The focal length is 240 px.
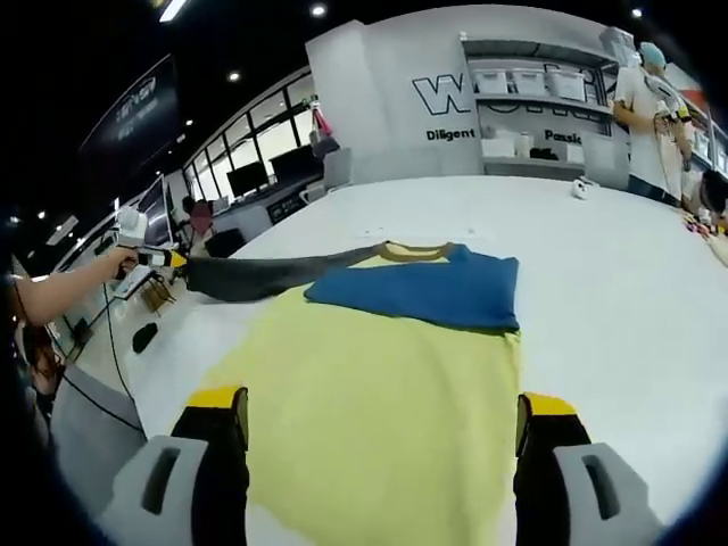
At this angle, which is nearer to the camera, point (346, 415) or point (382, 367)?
point (346, 415)

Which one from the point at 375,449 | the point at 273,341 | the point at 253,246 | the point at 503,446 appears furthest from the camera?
the point at 253,246

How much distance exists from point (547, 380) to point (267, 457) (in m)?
0.27

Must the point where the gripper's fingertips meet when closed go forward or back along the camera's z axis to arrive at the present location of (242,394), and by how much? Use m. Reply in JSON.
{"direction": "back", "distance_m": 0.039}

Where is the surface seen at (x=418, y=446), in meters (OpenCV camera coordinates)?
(0.031, 0.126, 0.155)

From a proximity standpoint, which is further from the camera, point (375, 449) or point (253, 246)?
point (253, 246)

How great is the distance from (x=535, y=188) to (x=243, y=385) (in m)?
0.90

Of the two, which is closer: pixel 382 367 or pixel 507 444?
pixel 507 444

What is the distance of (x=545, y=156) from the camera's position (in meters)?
1.39

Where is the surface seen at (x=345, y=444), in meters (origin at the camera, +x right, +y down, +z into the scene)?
(-0.027, 0.133, 0.167)

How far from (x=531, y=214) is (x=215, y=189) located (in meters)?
6.20

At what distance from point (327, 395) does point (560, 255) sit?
1.302ft

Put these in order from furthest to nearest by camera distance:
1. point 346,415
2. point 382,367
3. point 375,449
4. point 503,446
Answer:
1. point 382,367
2. point 346,415
3. point 375,449
4. point 503,446

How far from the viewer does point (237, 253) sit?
69.0 cm

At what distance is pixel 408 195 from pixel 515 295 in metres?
0.58

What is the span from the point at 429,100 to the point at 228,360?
2.75 metres

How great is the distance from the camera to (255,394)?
0.23 m

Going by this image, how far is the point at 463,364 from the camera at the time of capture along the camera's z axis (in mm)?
209

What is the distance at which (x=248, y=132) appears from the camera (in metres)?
3.36

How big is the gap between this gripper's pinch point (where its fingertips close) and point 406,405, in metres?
0.08

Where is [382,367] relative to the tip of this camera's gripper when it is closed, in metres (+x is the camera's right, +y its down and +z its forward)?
(-0.006, 0.027, 0.101)

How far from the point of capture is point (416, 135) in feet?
7.30

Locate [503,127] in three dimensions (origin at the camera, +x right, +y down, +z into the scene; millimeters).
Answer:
(1272, -1595, 1802)

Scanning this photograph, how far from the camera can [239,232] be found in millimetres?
2252

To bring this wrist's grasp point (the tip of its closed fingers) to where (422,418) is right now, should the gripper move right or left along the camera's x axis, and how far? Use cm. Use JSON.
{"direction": "right", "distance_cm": 2.6}

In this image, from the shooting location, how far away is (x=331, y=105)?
2.11m

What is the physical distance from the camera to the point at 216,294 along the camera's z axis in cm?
42.2
